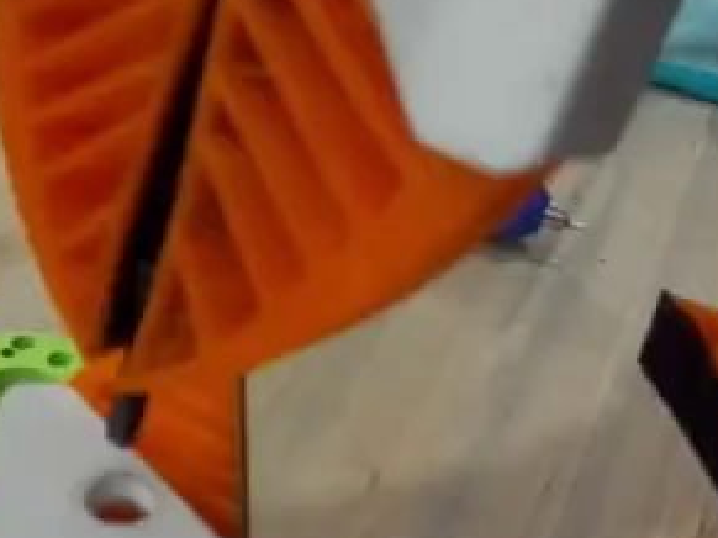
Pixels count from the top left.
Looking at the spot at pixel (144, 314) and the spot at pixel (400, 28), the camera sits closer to the spot at pixel (400, 28).
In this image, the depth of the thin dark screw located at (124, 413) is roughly 5.9 inches.
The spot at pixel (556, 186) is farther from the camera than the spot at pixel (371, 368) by 7.7 inches.
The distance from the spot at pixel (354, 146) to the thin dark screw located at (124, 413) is 2.6 inches.
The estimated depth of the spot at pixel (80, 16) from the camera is 5.1 inches.
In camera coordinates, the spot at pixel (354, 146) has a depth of 4.5 inches.
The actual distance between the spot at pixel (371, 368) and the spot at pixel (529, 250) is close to 6.4 inches.
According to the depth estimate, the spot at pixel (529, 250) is 21.9 inches from the camera.
